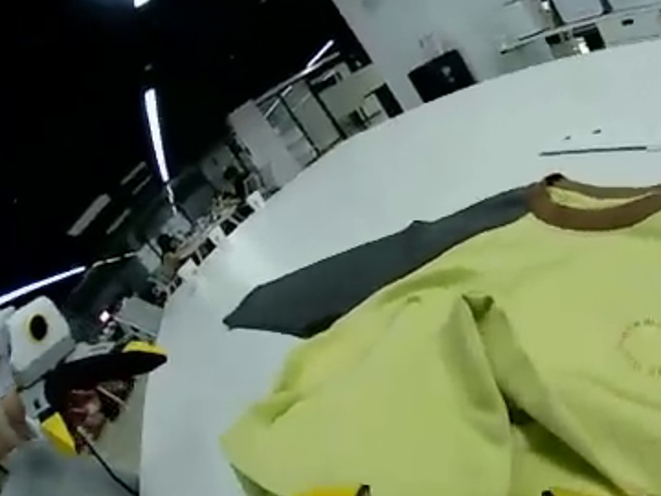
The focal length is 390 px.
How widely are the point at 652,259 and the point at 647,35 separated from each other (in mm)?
2106

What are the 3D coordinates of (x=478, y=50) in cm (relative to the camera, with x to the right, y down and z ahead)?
(91.8, -143.7, 234.9)

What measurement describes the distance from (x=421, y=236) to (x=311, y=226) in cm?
37.2

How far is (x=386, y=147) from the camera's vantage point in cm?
93.0

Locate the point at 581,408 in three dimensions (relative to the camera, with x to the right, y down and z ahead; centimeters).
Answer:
(9.0, 5.9, 11.1)

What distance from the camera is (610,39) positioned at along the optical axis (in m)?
1.47

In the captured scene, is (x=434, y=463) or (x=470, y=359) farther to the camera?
(x=470, y=359)

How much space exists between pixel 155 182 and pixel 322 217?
5365mm

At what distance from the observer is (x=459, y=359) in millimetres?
142

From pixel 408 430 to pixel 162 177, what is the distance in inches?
230.47

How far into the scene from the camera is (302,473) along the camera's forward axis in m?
0.13

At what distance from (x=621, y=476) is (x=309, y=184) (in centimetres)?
119.9

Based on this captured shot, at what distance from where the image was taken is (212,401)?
1.233 feet

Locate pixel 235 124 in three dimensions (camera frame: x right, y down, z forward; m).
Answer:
(-1.458, -1.791, 5.358)

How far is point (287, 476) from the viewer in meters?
0.14

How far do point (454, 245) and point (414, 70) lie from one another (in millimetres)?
2682

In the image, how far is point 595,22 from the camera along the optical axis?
1495 mm

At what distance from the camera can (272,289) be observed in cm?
52.9

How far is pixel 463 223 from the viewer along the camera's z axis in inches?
12.25

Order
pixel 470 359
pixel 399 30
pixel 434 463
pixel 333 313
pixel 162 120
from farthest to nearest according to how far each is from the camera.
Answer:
pixel 162 120 > pixel 399 30 > pixel 333 313 > pixel 470 359 > pixel 434 463

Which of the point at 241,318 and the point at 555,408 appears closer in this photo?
the point at 555,408

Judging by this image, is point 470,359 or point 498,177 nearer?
point 470,359

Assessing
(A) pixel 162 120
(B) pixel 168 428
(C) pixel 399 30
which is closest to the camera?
(B) pixel 168 428
